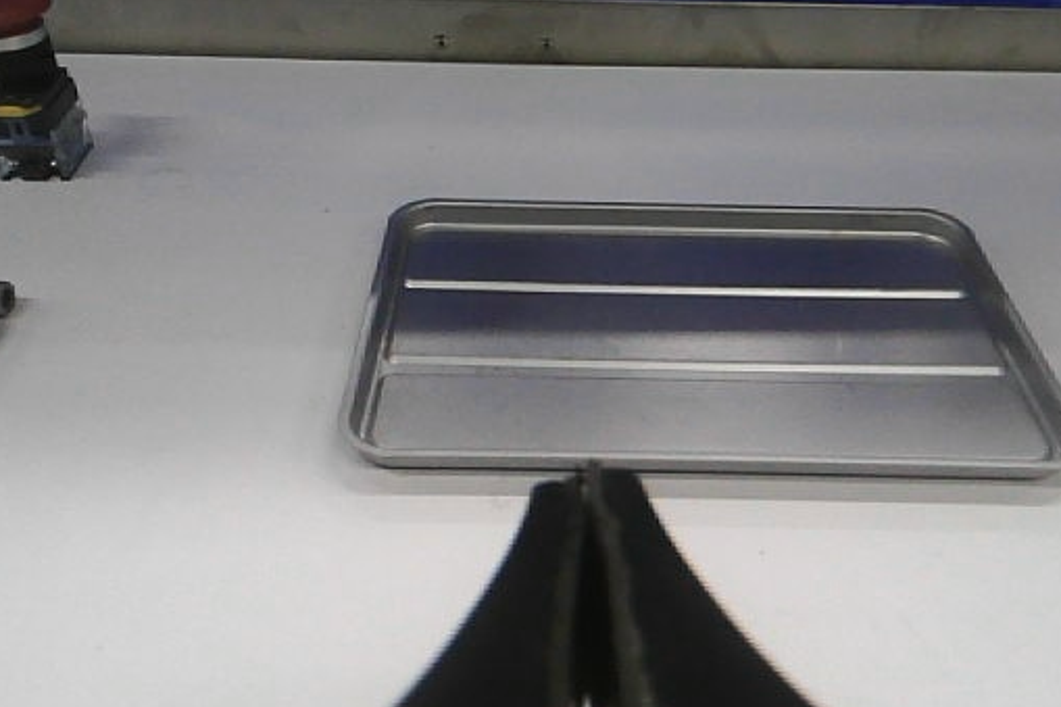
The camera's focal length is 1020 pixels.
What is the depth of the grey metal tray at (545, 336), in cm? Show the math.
True size ≈ 23.8 cm
Edges: (363, 333), (1032, 345)
Apparent size = √((1032 - 363)² + (345 - 333)²) = 669 px
Distance from the camera = focal length × true size / apparent size = 1020 × 23.8 / 669 = 36.3 cm
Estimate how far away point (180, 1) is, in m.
0.546
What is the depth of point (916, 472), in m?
0.322
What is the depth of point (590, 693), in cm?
9.3
